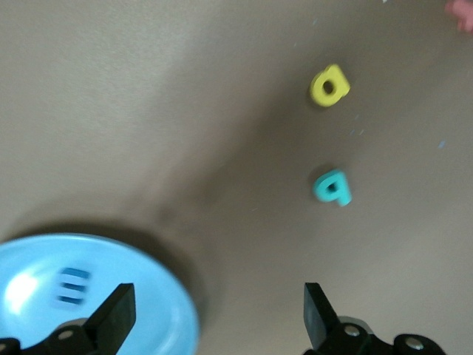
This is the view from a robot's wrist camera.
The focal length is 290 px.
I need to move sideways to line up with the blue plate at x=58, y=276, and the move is 14.0cm to the left.
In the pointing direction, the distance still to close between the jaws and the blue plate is 6.9cm.
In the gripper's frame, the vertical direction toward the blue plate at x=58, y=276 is down.
